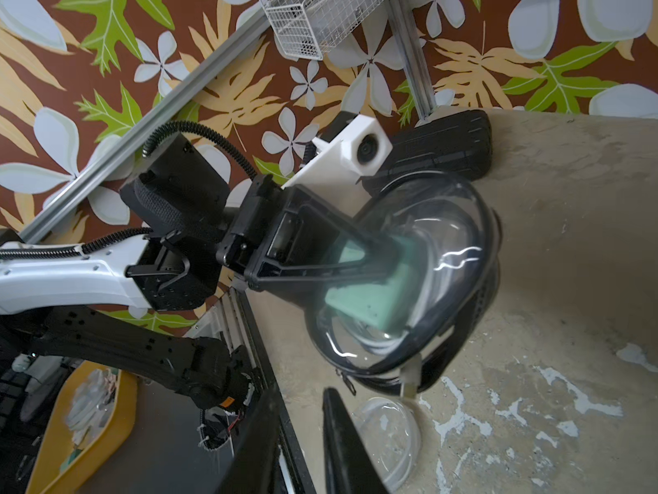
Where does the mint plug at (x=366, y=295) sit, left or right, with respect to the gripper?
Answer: right
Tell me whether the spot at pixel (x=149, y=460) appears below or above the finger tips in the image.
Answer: below
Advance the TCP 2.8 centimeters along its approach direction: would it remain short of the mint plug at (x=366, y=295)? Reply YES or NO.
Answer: YES
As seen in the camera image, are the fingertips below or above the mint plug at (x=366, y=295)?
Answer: below
